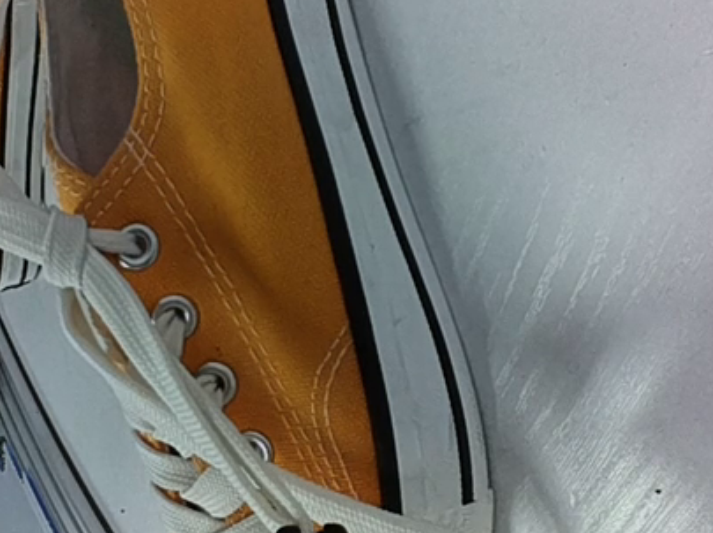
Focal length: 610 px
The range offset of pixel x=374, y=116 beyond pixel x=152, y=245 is two centimetres.
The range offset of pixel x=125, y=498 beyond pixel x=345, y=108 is sixteen centimetres.
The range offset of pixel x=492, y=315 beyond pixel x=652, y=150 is three centimetres.
